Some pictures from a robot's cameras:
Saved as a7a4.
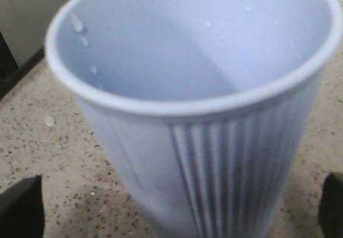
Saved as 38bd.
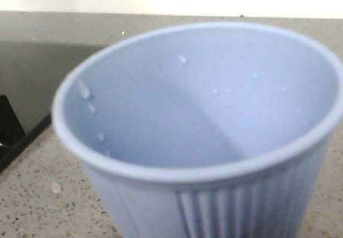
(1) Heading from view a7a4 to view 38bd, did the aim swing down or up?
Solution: up
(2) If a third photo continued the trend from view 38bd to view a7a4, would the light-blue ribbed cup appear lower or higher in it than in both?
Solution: higher
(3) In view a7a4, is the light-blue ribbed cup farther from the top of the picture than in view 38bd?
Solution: no
